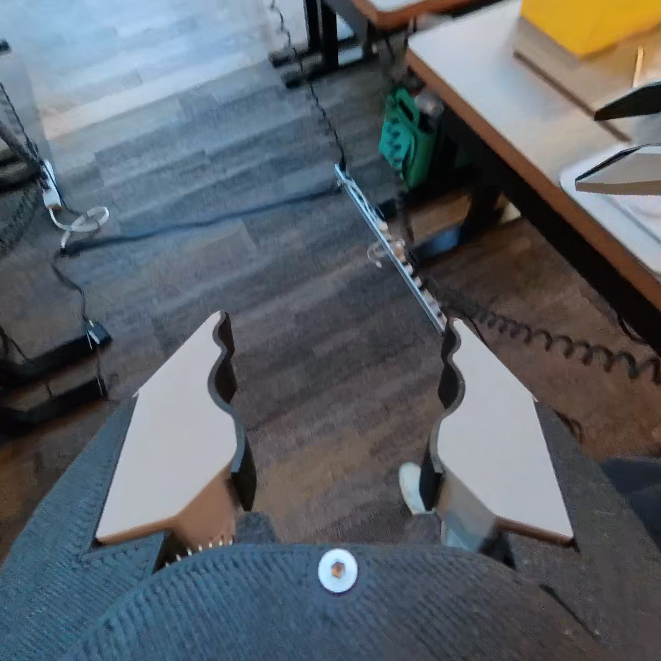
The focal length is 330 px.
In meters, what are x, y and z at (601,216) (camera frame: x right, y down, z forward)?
(0.420, -0.173, 0.496)

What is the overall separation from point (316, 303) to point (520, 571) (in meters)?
1.258

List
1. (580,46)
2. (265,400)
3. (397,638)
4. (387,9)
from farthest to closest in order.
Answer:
(265,400), (387,9), (580,46), (397,638)

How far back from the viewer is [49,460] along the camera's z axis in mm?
1118

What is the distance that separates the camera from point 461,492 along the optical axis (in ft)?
0.210

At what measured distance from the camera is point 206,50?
81.01 inches

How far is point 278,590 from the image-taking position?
0.152ft

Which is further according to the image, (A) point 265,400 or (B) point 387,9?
(A) point 265,400

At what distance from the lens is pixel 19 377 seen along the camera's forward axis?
1.199 meters

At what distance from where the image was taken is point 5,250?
5.002 ft

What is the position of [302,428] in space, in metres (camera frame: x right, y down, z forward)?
(-0.092, 0.338, 1.096)

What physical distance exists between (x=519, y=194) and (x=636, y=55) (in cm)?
36.2

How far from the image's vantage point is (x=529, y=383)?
109.5 centimetres

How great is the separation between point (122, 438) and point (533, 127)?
766 millimetres

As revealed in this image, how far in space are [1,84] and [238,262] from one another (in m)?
1.956

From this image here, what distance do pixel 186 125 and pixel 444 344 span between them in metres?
2.124

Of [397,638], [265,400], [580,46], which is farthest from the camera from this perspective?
[265,400]

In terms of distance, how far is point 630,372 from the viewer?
0.567 meters

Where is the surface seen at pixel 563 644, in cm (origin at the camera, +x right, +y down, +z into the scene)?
(3.1, 4.2, 3.9)

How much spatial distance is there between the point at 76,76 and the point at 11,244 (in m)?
1.188

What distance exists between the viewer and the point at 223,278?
1380mm
